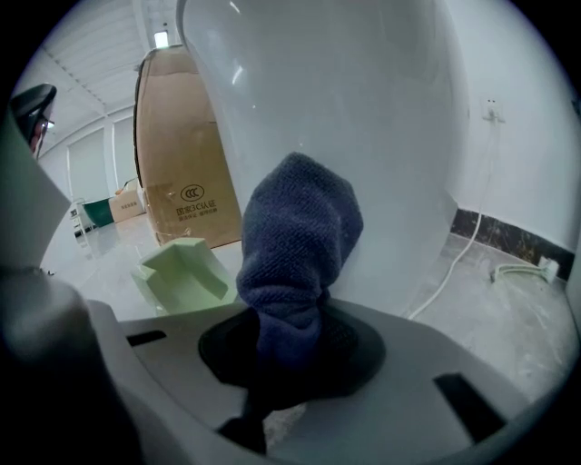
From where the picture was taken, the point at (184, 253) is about 16.3 cm away.
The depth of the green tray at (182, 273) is 16.7 cm.
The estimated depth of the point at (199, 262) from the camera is 16.4 cm.
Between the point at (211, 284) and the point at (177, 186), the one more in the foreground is the point at (211, 284).
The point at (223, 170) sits 33.9 cm from the camera.
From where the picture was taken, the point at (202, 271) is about 16.8 cm away.
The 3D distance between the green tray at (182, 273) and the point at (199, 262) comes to 4.2 cm.
